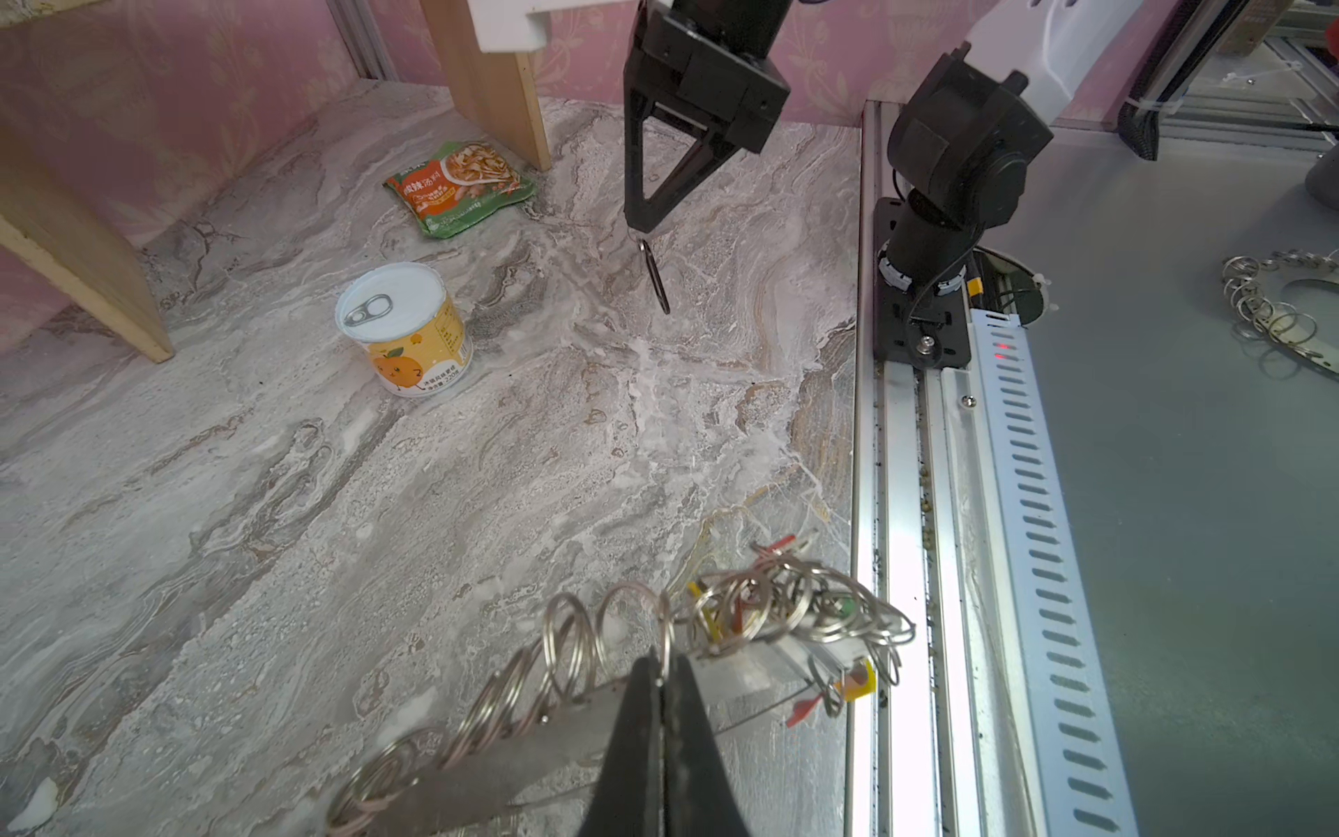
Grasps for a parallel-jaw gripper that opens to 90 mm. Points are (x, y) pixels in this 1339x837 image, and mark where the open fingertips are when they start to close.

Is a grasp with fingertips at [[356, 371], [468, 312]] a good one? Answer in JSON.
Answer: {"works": true}

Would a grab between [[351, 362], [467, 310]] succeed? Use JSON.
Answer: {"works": true}

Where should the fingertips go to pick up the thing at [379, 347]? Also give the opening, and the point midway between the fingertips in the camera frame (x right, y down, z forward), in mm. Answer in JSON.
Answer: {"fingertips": [[350, 362], [464, 303]], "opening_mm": 90, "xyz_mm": [-195, -57, 360]}

